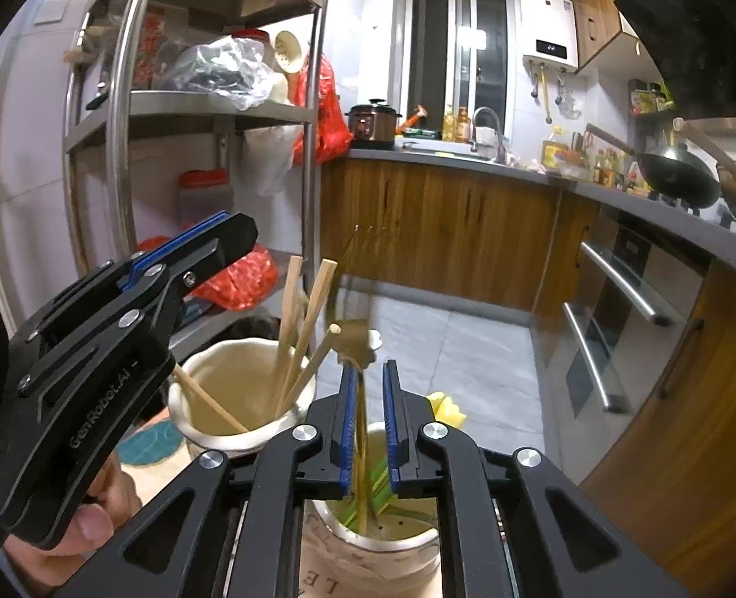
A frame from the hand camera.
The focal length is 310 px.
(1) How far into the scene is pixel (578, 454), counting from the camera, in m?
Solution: In this image, the depth of pixel (578, 454) is roughly 0.546 m.
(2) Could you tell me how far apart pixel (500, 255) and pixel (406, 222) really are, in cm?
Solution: Pixel (500, 255) and pixel (406, 222) sit about 49.3 cm from each other.
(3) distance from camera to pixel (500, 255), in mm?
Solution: The distance between the lens and pixel (500, 255) is 1374 mm.
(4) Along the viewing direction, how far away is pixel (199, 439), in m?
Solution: Measured from the camera, pixel (199, 439) is 0.111 m away.
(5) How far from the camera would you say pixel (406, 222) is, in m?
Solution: From the lens, pixel (406, 222) is about 1.475 m away.
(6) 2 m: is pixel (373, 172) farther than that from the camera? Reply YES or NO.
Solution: NO
